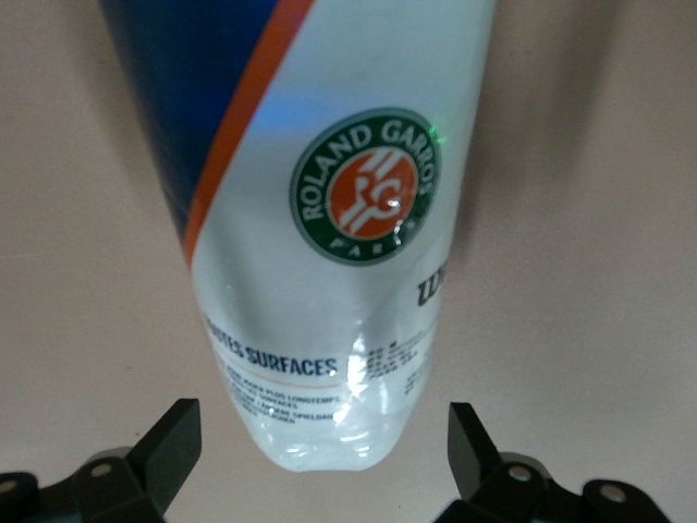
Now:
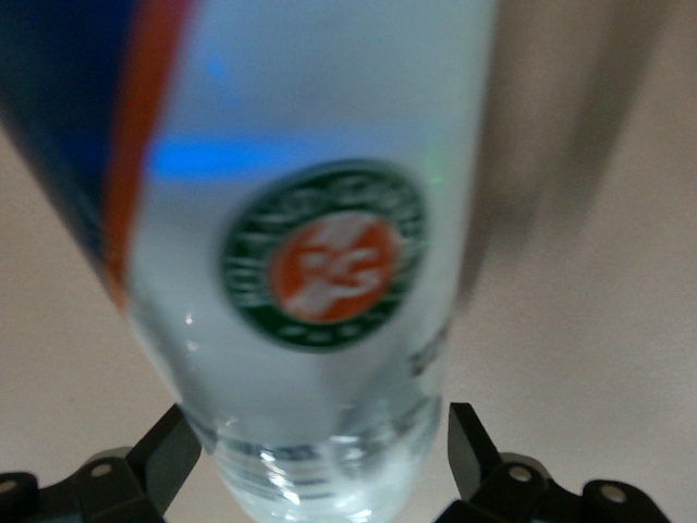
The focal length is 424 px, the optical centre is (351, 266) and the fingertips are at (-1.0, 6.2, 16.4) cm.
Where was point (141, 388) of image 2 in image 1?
[189, 354]
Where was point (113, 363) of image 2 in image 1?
[169, 329]
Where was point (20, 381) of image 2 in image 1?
[85, 349]
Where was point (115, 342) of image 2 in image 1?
[173, 307]
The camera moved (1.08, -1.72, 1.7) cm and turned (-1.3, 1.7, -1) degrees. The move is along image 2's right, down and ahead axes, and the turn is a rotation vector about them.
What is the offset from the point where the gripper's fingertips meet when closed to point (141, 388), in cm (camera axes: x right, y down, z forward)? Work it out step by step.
Match in image 1: (189, 354)
Lens distortion: small
Without the rotation = (189, 354) rotated by (1.3, -1.7, 1) degrees = (174, 342)
Shift in y = 342 - 388 = -46 px
Pixels from centre = 342 - 266 = 76 px
Depth = (focal length · move down - pixels from centre · move ahead) / shift = (424 · (-1.72) - 76 · 1.7) / (-46) = (-729.28 - 129.2) / (-46) = -858.48 / (-46) = 18.7 cm
Right of the camera ≈ -9.4 cm
Down from the camera ≈ 5.5 cm
From the fingertips = (right, down, depth) - fingertips = (-9.4, 5.5, 18.7) - (-1.0, 6.2, 16.4) = (-8.4, -0.7, 2.3) cm
Between the fingers? no
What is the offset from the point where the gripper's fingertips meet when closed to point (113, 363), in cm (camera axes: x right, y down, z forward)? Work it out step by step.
Match in image 1: (169, 329)
Lens distortion: small
Without the rotation = (169, 329) rotated by (1.3, -1.7, 1) degrees = (153, 317)
Shift in y = 317 - 363 = -46 px
Pixels from centre = 317 - 266 = 51 px
Depth = (focal length · move down - pixels from centre · move ahead) / shift = (424 · (-1.72) - 51 · 1.7) / (-46) = (-729.28 - 86.7) / (-46) = -815.98 / (-46) = 17.7 cm
Right of the camera ≈ -10.1 cm
Down from the camera ≈ 4.1 cm
From the fingertips = (right, down, depth) - fingertips = (-10.1, 4.1, 17.7) - (-1.0, 6.2, 16.4) = (-9.1, -2.1, 1.3) cm
Between the fingers? no
